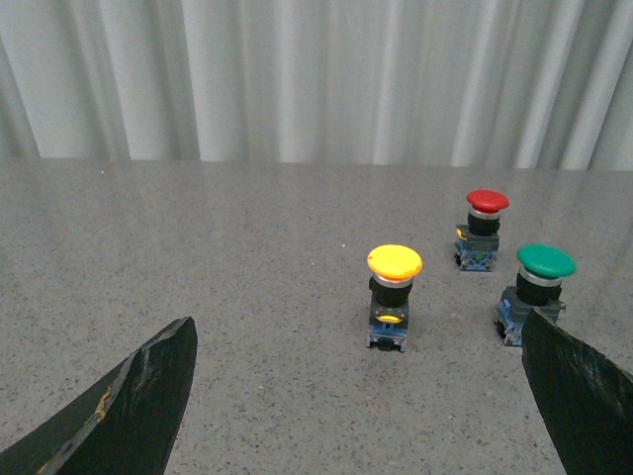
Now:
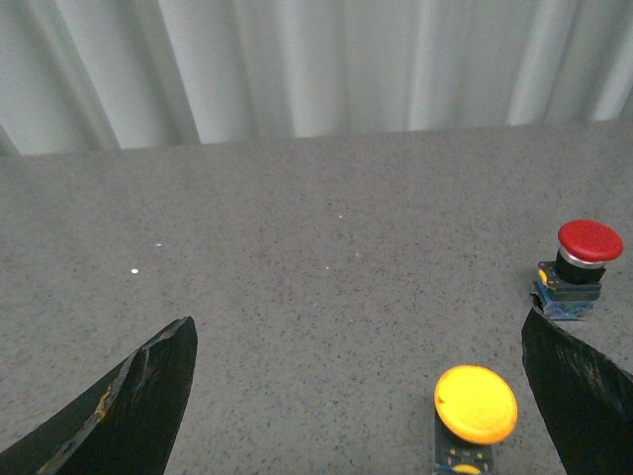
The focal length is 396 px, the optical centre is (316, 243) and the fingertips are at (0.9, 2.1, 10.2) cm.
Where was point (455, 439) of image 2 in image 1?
[382, 299]
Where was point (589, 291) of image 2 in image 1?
[491, 242]
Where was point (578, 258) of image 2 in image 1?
[481, 212]
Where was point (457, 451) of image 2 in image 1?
[383, 309]
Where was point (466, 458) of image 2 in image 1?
[389, 311]
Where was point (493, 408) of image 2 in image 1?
[406, 261]
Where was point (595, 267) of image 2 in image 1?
[493, 218]
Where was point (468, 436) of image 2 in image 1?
[388, 278]
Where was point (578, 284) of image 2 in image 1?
[482, 236]
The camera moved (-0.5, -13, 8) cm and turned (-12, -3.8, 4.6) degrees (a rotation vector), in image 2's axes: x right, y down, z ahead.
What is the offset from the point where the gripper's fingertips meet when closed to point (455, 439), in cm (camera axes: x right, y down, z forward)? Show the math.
Same point in image 1: (382, 299)
Lens distortion: small
Corrected for the turn = (382, 299) rotated by (12, 3.8, -4.6) degrees = (410, 209)
Parallax in y = 209 − 439 = -230 px
Pixels from centre = 209 − 243 = -34 px
Depth = (focal length × move down − pixels from centre × move ahead) ÷ parallax = (396 × (-13) − (-34) × 8) ÷ (-230) = (-5148 − (-272)) ÷ (-230) = -4876 ÷ (-230) = 21.2 cm
Right of the camera = (x − centre x) × depth ÷ focal length = (455 − 316) × 21.2 ÷ 396 = 7.4 cm
Down from the camera = (y − centre y) × depth ÷ focal length = (439 − 243) × 21.2 ÷ 396 = 10.5 cm
Offset = (right, down, depth) − fingertips = (7.4, 10.5, 21.2) − (0.9, 2.1, 10.2) = (6.5, 8.4, 11.0) cm
Between the fingers? no
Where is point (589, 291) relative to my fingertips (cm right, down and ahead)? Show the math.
Same point in image 1: (491, 242)
Lens distortion: small
Corrected for the turn = (491, 242) rotated by (12, 3.8, -4.6) degrees = (525, 140)
Parallax in y = 140 − 291 = -151 px
Pixels from centre = 140 − 243 = -103 px
Depth = (focal length × move down − pixels from centre × move ahead) ÷ parallax = (396 × (-13) − (-103) × 8) ÷ (-151) = (-5148 − (-824)) ÷ (-151) = -4324 ÷ (-151) = 28.6 cm
Right of the camera ≈ 20.0 cm
Down from the camera ≈ 3.5 cm
Offset = (right, down, depth) − fingertips = (20.0, 3.5, 28.6) − (0.9, 2.1, 10.2) = (19.1, 1.4, 18.4) cm
Between the fingers? no
